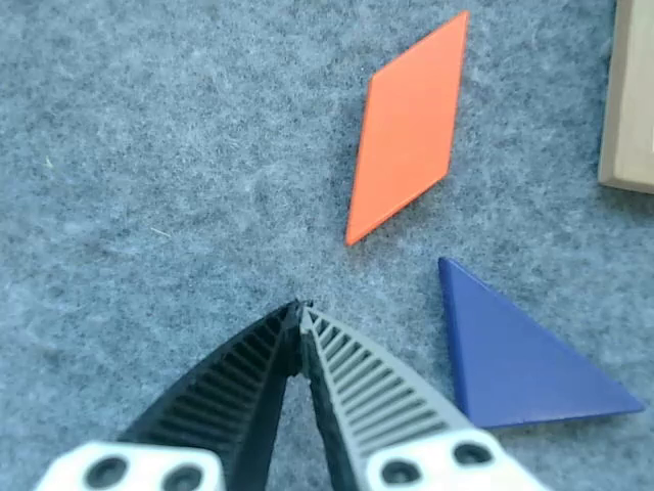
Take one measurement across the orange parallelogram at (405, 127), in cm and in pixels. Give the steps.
Physical size ≈ 2.5 cm
Edge pixels: (363, 121), (453, 135)
Apparent size = √((453 − 363)² + (135 − 121)²) = 91 px
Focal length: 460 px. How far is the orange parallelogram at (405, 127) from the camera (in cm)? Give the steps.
Distance = focal length × physical size ÷ apparent size = 460 × 2.5 ÷ 91 = 12.6 cm
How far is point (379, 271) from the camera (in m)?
0.132
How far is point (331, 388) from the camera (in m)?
0.091
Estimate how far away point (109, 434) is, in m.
0.130
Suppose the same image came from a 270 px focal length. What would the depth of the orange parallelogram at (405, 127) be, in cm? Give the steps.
Distance = focal length × physical size ÷ apparent size = 270 × 2.5 ÷ 91 = 7.4 cm
